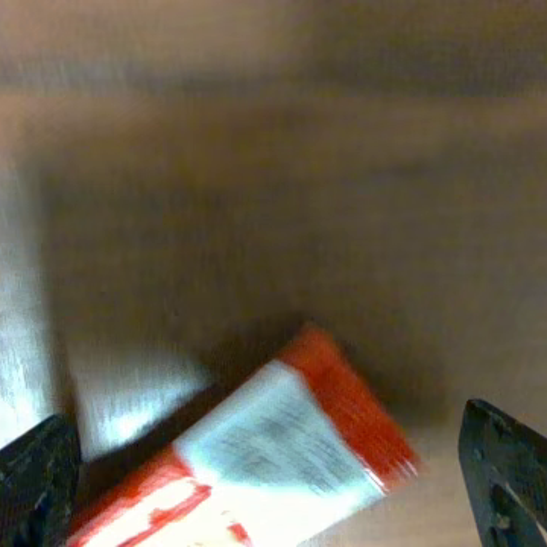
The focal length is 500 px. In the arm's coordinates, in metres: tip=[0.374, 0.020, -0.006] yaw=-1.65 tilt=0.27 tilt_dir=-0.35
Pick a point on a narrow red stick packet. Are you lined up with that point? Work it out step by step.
Narrow red stick packet: pixel (295, 455)
Spot straight below the gripper: (254, 452)
Gap right in the image: about 0.007 m
Gap up in the image: about 0.004 m
Image right, in the arm's axes = (cos(yaw), sin(yaw)) = (cos(-1.65), sin(-1.65)) = (-0.079, -0.997)
Image up, in the arm's axes = (-sin(yaw), cos(yaw)) = (0.997, -0.079)
Move = gap right * image right + gap up * image up = 0.007 * (-0.079, -0.997) + 0.004 * (0.997, -0.079) = (0.003, -0.007) m
New position = tip + move = (0.374, 0.020) + (0.003, -0.007) = (0.377, 0.013) m
Length of the move = sqrt(0.003^2 + (-0.007)^2) = 0.008 m
Lined up (within 0.02 m)? 0.008 < 0.02, so yes
